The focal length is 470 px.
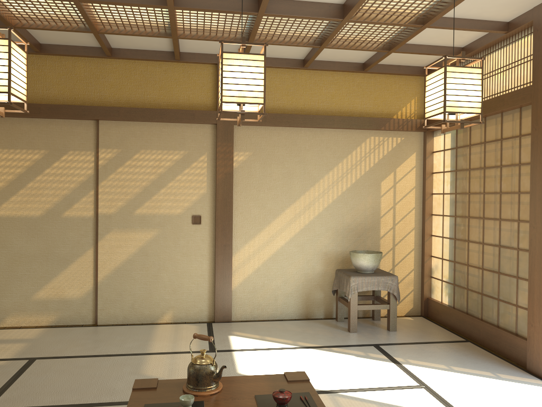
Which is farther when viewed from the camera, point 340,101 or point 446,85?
point 340,101

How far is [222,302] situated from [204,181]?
4.52ft

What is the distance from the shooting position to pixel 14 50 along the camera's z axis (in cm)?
217

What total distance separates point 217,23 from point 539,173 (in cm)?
299

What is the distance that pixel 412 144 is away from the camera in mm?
5682

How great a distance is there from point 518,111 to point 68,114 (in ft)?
14.5

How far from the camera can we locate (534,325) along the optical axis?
381 centimetres

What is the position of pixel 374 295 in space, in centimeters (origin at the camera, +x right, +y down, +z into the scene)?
(119, 107, 541)

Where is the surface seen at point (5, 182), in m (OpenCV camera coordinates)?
(-2.82, -0.23, 4.98)

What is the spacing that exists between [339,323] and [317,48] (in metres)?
2.97

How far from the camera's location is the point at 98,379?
11.7ft

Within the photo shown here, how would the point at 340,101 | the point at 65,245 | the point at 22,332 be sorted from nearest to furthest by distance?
the point at 22,332 < the point at 65,245 < the point at 340,101

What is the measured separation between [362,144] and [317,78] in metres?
0.94

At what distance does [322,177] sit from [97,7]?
291cm

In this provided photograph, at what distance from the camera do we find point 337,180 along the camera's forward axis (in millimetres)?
5539

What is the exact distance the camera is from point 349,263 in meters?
5.57

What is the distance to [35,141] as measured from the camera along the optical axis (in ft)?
16.5

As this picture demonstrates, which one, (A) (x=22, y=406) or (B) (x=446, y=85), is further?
(A) (x=22, y=406)

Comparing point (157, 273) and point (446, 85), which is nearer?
point (446, 85)

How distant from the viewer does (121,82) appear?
16.8ft

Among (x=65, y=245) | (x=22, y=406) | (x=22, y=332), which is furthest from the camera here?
(x=65, y=245)

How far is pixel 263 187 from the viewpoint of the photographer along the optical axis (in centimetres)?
540

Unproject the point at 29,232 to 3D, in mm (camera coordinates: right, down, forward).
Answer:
(-2590, 315, 5032)
